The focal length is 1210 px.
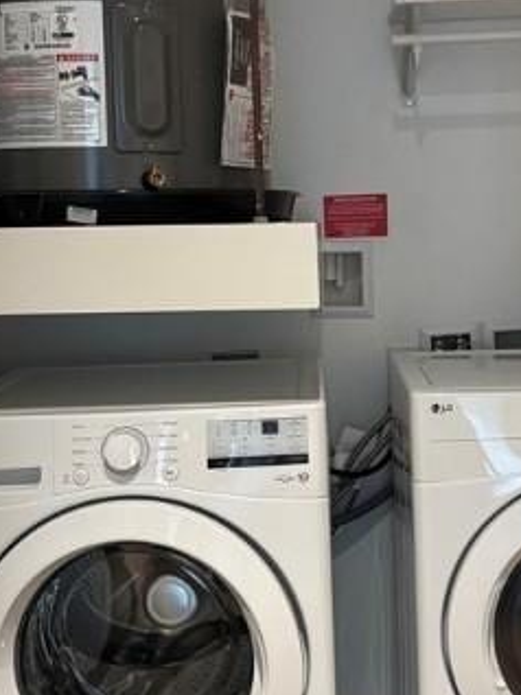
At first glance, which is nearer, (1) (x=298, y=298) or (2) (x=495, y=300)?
(1) (x=298, y=298)

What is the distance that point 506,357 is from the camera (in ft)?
7.55

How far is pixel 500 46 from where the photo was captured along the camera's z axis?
2.48 metres

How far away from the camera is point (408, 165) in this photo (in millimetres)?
2516

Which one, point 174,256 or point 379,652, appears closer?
point 174,256

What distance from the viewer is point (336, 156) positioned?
2520mm

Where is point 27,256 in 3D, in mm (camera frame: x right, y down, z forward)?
(-325, -127, 1701)

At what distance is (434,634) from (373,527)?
2.16 feet

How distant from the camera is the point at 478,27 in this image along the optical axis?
2469mm

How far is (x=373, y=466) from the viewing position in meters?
2.47

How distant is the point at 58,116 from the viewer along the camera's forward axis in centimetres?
174

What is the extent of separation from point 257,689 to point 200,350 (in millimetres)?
910

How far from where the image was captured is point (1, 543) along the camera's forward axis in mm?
1786

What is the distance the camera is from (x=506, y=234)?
2.52 m

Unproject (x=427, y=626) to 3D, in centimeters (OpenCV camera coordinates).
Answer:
(26, 44, 190)

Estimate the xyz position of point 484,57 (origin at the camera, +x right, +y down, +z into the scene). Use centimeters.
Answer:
(47, -60, 248)

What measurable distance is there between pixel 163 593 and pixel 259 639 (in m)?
0.18

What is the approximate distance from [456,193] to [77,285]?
1.08 m

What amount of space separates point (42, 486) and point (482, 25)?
4.43 feet

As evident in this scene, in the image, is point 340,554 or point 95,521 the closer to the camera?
point 95,521

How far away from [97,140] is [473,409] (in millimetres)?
699
